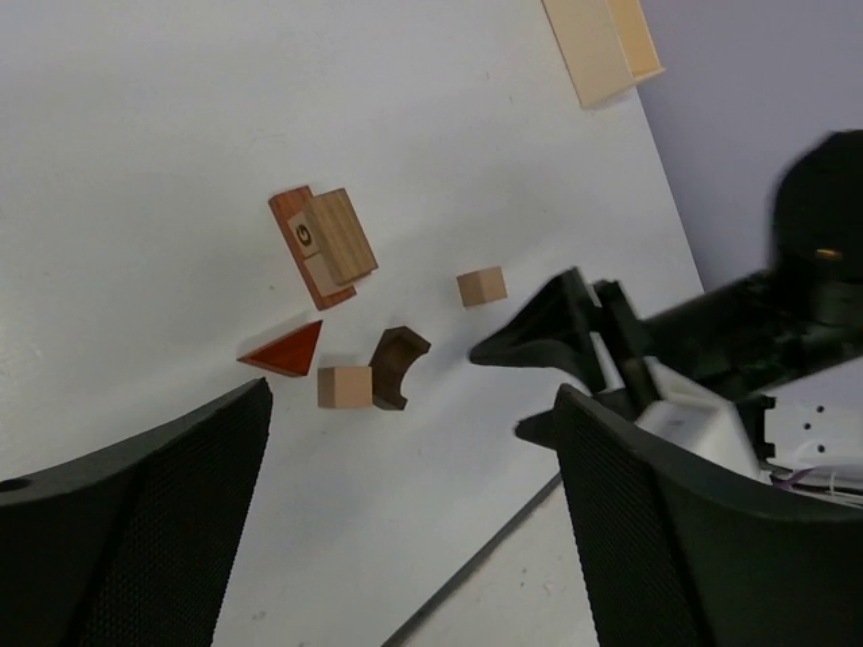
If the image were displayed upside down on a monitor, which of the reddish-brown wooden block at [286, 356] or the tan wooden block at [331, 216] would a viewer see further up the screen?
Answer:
the reddish-brown wooden block
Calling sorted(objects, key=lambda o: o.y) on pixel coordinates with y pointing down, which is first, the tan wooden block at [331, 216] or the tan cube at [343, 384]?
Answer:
the tan wooden block
